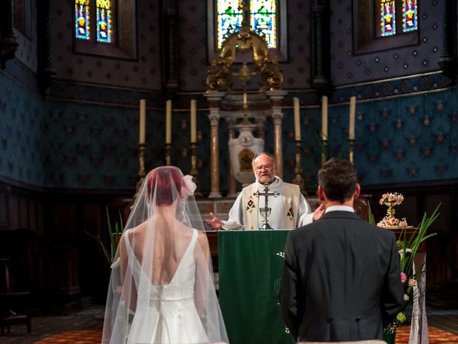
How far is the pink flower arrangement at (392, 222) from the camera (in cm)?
738.3
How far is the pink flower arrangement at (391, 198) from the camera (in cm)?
758.2
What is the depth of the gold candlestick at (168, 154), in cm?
1226.6
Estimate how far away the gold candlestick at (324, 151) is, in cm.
1203.1
